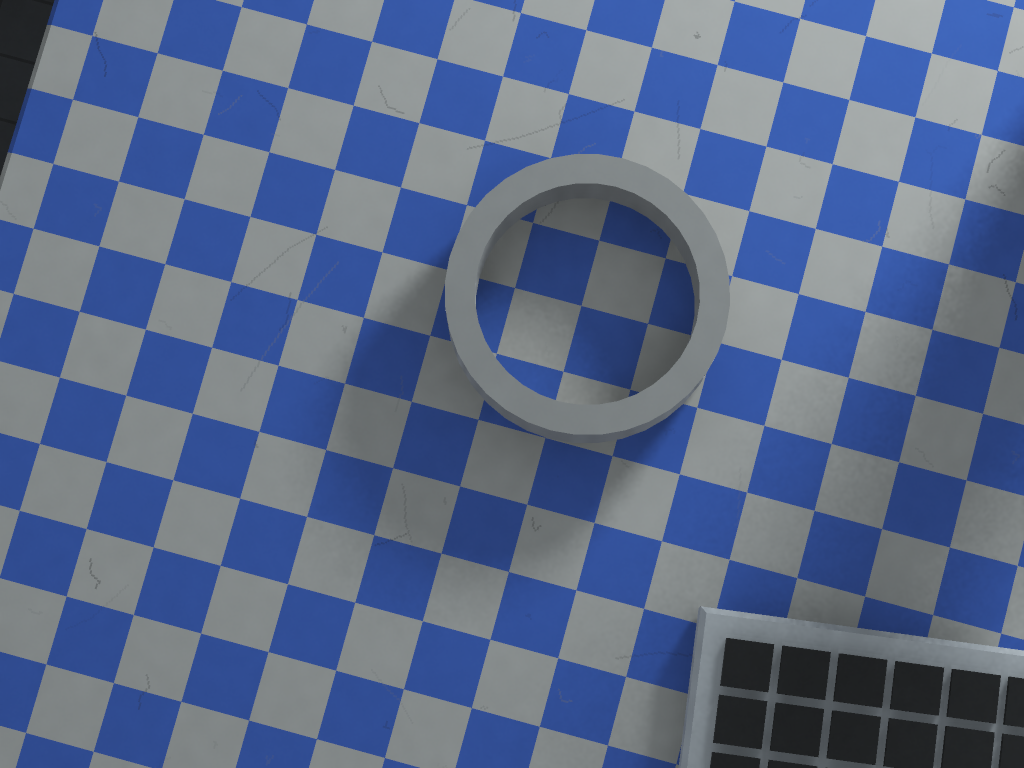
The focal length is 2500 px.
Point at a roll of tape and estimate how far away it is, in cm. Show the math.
Position in the image: (621, 190)
Edges: (587, 154), (587, 442)
Apparent size = 442 - 154 = 288 px
Real size ≈ 9.8 cm
Distance = focal length × real size / apparent size = 2500 × 9.8 / 288 = 85.1 cm
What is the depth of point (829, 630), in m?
0.836
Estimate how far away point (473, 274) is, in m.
0.842
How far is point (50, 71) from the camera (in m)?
0.877
